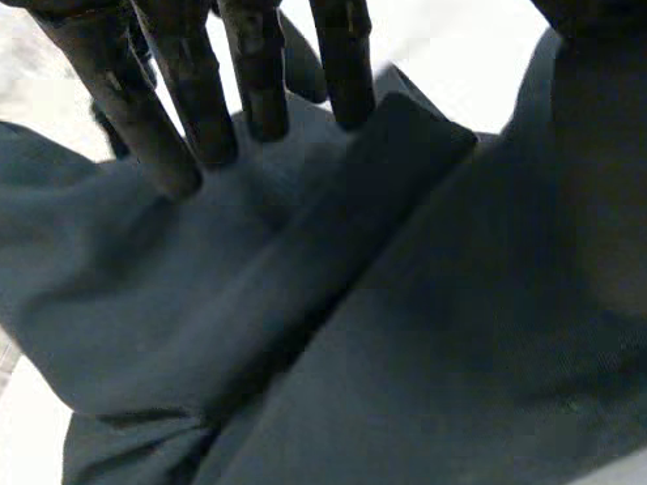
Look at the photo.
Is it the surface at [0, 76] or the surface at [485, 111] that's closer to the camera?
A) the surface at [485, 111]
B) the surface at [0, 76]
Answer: A)
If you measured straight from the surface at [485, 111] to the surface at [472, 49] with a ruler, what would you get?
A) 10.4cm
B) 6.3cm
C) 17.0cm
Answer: B)
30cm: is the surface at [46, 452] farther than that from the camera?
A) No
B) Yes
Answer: B)
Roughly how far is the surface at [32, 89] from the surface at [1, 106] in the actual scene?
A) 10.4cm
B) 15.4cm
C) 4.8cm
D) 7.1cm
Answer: C)
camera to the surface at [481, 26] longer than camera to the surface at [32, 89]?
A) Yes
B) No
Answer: B)
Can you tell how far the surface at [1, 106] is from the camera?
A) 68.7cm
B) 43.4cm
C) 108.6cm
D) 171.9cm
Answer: A)
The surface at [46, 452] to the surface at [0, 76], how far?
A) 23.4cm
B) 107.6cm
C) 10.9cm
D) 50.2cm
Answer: D)
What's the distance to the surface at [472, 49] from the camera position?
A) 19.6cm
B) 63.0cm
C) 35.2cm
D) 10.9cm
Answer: C)
